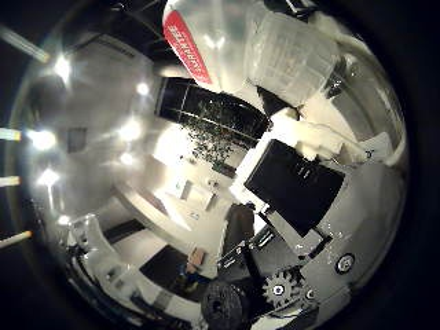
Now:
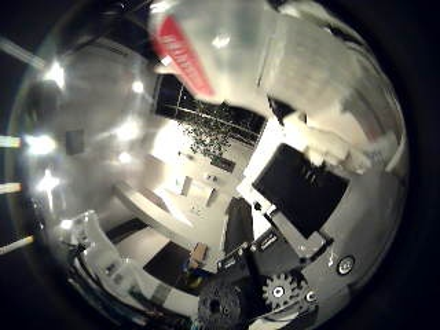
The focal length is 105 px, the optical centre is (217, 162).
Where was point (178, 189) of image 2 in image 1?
[178, 192]
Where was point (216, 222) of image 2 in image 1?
[215, 227]
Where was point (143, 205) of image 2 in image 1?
[143, 207]
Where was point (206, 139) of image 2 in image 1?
[209, 144]
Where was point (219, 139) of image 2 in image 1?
[221, 145]
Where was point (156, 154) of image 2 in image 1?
[157, 157]
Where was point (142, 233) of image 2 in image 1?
[140, 234]
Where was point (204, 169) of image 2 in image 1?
[205, 174]
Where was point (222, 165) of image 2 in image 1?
[223, 171]
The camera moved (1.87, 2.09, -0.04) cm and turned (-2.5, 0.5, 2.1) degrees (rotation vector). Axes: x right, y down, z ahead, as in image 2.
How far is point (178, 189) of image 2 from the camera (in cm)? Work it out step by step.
In image 1: (178, 192)
Lens distortion: small
With the camera's turn undone = (178, 192) rotated by (2.5, -0.5, -2.1) degrees = (178, 189)
Disparity in x = 178 - 178 = 0 px, too small to triangulate
Depth by eye: about 385.8 cm
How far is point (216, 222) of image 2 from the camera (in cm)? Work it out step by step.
In image 1: (215, 227)
Lens distortion: too large to triangulate
Depth by eye: about 346.4 cm
